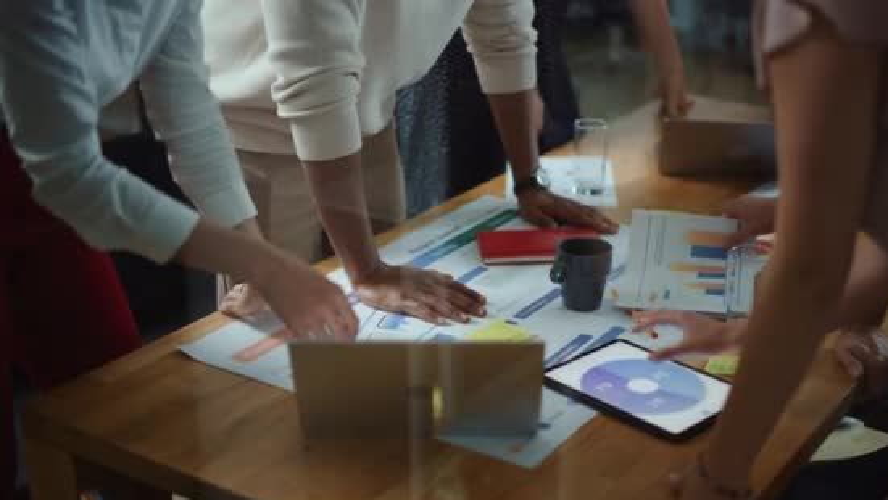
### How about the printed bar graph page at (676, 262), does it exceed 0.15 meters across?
yes

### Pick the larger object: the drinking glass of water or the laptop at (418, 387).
Going with the laptop.

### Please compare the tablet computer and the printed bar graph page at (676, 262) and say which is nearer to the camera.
Looks like the tablet computer.

